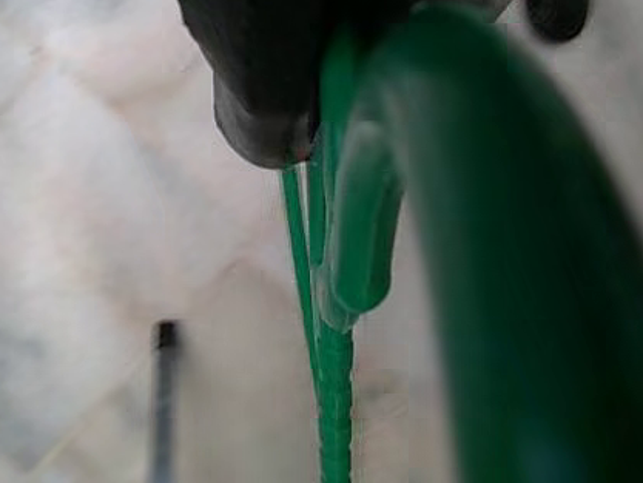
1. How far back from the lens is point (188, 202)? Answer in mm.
613 mm
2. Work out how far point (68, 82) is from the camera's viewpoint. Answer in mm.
582 mm
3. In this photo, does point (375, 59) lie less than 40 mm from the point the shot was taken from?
No
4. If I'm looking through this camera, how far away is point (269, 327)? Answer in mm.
642 mm
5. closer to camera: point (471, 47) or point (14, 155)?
Point (471, 47)
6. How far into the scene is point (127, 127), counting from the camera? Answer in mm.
595 mm
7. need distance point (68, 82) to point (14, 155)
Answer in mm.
90 mm
